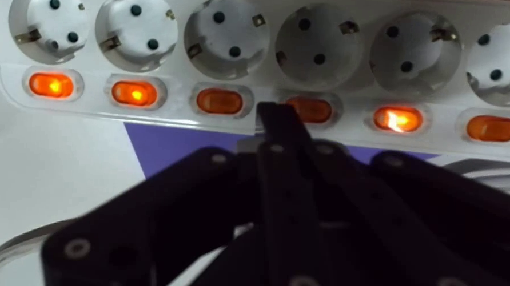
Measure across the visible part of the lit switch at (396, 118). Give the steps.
Actual size ≈ 2.3 cm
Endpoints: (373, 117), (423, 121)
Apparent size = √((423 − 373)² + (121 − 117)²) = 50 px
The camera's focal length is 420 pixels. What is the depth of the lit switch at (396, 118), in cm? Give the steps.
Depth = focal length × actual size / apparent size = 420 × 2.3 / 50 = 19.3 cm
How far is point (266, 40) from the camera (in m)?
0.202
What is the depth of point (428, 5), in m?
0.184
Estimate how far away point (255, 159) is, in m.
0.131
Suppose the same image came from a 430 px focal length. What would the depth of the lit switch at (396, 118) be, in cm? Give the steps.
Depth = focal length × actual size / apparent size = 430 × 2.3 / 50 = 19.8 cm
